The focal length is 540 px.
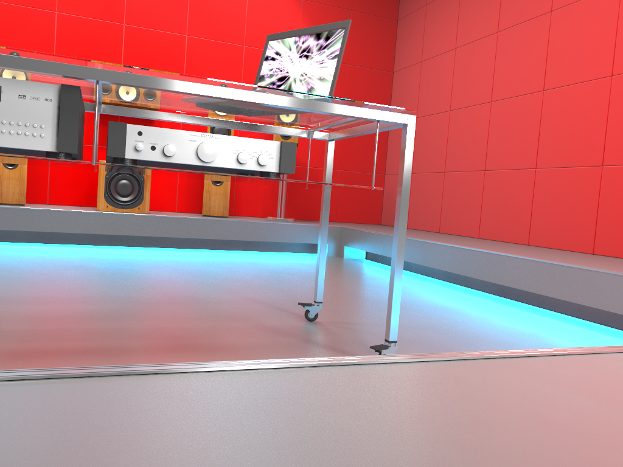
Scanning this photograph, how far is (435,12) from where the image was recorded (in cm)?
465

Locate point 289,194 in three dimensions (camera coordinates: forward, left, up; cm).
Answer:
(500, 21, 36)

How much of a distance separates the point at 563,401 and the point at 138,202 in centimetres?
375

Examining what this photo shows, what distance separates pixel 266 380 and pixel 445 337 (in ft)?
4.66

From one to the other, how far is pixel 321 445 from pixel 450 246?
269cm

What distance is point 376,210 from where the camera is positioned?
5348 mm

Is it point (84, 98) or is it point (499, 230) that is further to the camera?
point (499, 230)

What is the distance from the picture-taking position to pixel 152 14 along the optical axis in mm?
4448

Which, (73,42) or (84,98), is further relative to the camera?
(73,42)

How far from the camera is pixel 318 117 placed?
63.8 inches

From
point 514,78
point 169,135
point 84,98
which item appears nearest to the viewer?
point 169,135

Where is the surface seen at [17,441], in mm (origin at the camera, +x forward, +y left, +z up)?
(374, 203, -144)

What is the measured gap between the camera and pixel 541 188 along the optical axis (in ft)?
11.3

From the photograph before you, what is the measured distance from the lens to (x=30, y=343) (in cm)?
143

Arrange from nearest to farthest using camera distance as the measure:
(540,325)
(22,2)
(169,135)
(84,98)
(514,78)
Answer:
(169,135), (84,98), (540,325), (514,78), (22,2)

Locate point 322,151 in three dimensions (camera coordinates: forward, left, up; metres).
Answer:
(5.09, -0.11, 0.77)

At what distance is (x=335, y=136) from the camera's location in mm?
1835

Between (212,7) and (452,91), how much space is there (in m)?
2.15

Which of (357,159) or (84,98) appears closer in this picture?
(84,98)

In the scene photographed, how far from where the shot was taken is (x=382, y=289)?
9.31ft

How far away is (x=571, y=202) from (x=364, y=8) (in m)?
2.93

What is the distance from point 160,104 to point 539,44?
2.85 metres

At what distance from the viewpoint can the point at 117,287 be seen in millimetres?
2315
